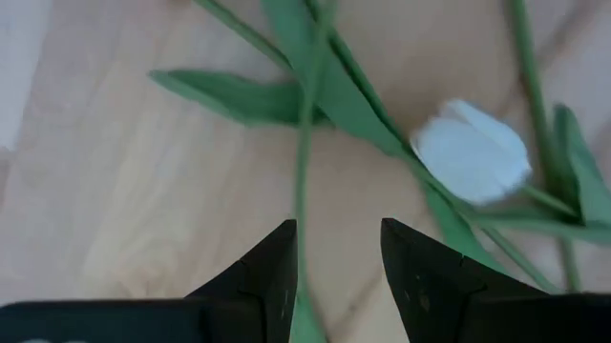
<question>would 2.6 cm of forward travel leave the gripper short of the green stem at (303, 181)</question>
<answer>yep</answer>
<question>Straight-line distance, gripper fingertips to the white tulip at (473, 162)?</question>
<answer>~6.0 cm</answer>
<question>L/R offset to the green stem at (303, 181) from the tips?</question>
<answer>left by 1.3 cm</answer>
